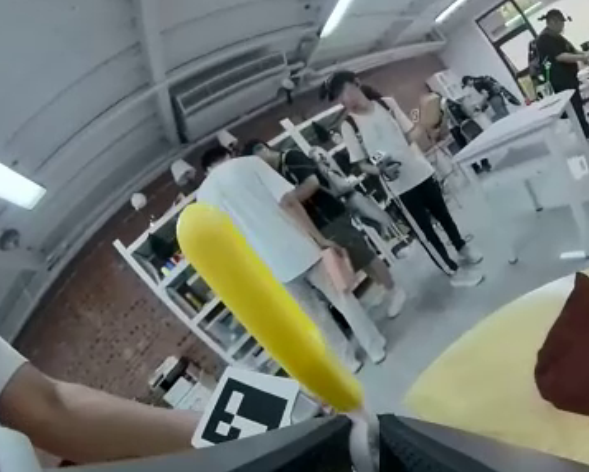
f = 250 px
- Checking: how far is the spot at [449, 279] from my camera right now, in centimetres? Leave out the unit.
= 153.5
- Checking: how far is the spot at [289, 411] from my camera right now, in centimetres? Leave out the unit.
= 16.2
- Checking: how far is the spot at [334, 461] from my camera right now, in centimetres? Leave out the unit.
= 6.9
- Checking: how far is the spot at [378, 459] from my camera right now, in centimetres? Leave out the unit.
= 7.2
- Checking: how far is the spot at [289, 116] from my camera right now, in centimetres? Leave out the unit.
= 324.1
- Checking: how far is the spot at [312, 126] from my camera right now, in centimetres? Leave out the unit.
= 281.6
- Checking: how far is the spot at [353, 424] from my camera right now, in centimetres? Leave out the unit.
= 8.1
